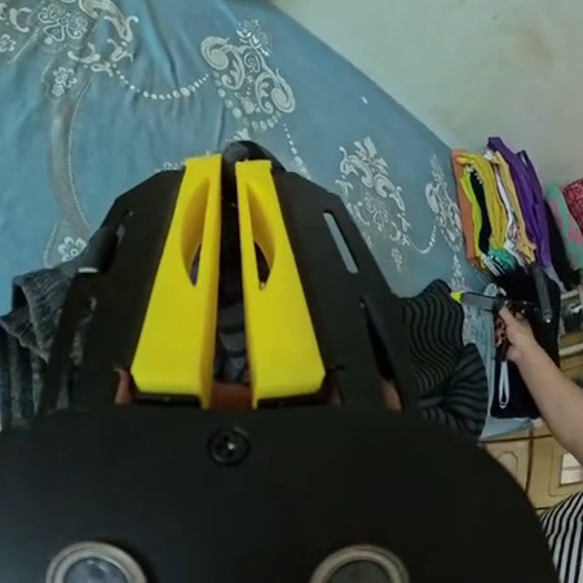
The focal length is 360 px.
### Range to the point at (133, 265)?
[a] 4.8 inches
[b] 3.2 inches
[b] 3.2 inches

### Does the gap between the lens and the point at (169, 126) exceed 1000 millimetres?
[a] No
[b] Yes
[a] No

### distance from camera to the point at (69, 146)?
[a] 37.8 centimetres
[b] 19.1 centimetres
[a] 37.8 centimetres

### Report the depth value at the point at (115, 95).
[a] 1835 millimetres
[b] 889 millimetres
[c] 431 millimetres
[c] 431 millimetres

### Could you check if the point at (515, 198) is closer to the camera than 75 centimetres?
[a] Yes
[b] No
[b] No

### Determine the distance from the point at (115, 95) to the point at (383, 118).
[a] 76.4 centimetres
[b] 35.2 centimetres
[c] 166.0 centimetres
[a] 76.4 centimetres

